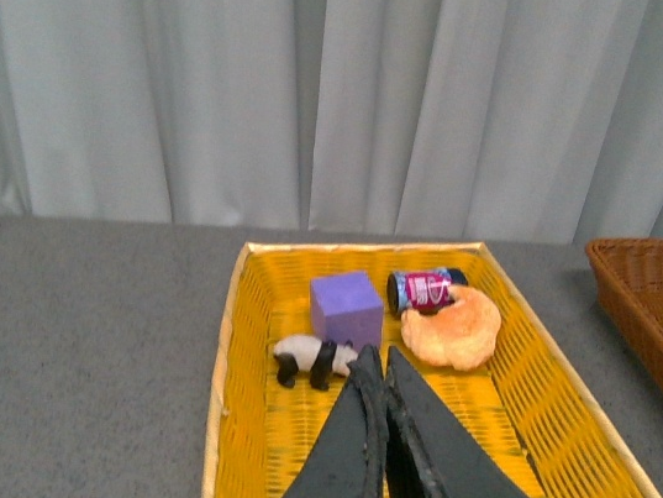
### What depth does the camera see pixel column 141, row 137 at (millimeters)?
644 mm

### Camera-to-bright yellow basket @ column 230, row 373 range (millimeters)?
383 mm

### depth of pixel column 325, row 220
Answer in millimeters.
705 mm

